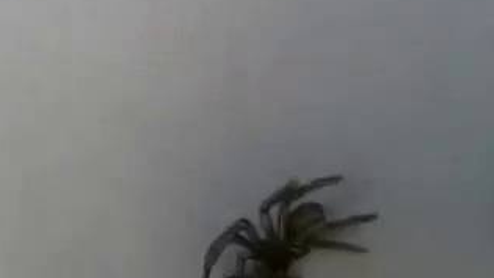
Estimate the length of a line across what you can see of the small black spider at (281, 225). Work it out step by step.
Real size ≈ 1.4 cm
Endpoints: (272, 192), (292, 263)
Size in pixels = sqrt((292 - 272)^2 + (263 - 192)^2) = 74 px
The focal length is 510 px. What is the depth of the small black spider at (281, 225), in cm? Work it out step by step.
Distance from the camera = focal length * real size / size in pixels = 510 * 1.4 / 74 = 9.6 cm
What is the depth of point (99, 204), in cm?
9.8
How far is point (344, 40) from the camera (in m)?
0.083
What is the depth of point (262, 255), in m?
0.098
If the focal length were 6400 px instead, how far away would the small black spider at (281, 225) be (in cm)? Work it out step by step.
Distance from the camera = focal length * real size / size in pixels = 6400 * 1.4 / 74 = 121.1 cm
